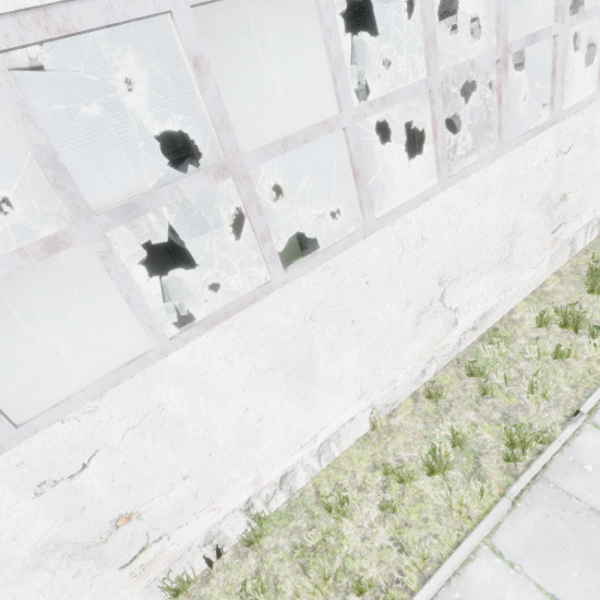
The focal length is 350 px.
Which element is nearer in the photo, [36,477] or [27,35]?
[27,35]

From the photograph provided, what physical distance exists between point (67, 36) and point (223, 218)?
703cm

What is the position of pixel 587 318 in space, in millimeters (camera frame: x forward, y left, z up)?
(5739, -4508, -294)

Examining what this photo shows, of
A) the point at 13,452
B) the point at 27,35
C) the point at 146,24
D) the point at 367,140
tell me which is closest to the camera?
the point at 27,35

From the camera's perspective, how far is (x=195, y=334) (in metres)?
3.23

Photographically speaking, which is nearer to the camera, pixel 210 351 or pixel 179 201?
pixel 210 351

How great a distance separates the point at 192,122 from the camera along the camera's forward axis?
27.4ft

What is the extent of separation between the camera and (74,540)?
3042mm

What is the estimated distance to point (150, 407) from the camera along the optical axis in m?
3.12

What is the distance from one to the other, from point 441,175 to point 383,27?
16643 mm

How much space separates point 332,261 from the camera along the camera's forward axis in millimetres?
3867

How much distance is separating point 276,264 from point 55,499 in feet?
9.42

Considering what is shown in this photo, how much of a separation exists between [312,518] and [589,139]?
24.6 feet

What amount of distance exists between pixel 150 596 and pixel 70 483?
1871 mm

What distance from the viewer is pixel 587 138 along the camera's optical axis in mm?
6236

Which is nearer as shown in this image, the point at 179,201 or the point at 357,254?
the point at 357,254

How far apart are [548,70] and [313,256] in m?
4.74

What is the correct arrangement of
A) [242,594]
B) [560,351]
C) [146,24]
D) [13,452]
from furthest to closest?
[146,24] > [560,351] > [242,594] > [13,452]

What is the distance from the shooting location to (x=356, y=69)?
30.8m

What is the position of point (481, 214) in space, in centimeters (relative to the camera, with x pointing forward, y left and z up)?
(516, -257, 121)

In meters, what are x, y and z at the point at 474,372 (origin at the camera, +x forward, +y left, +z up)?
(5.28, -2.56, -1.08)

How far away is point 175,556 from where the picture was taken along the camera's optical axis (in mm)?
3725

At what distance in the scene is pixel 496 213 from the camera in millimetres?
5363
